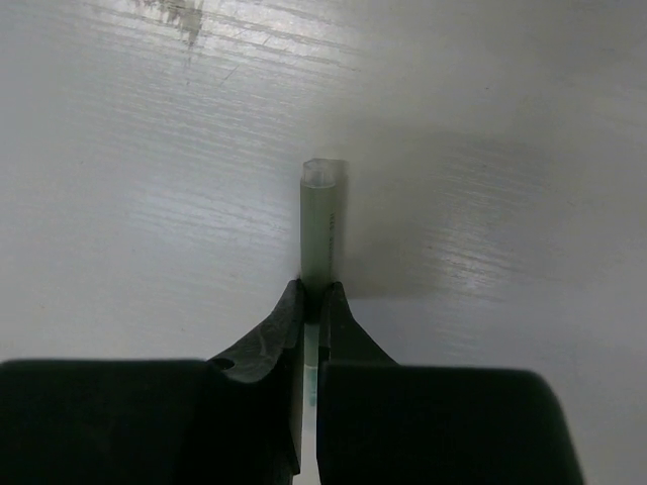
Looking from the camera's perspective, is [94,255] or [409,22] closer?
[409,22]

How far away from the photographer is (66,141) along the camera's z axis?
13.1cm

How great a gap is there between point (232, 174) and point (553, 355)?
0.139 meters

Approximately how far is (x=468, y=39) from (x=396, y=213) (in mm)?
54

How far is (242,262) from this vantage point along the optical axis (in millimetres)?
147

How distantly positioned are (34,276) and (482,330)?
7.13 inches

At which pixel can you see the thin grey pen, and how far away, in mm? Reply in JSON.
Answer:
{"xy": [324, 222], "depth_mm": 132}

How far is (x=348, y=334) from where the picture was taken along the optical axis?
93 millimetres

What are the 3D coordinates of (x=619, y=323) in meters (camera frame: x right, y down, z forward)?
(0.106, 0.031, 0.144)

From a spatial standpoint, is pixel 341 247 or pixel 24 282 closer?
pixel 341 247

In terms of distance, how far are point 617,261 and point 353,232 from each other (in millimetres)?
90

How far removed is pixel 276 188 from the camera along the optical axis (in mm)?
132

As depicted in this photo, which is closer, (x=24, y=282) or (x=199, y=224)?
(x=199, y=224)

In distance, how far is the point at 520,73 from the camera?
10.9 cm

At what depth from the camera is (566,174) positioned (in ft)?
0.396

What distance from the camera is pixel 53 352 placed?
0.182 meters

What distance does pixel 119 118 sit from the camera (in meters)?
0.126

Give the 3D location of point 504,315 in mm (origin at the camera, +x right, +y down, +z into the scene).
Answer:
(64, 28, 148)
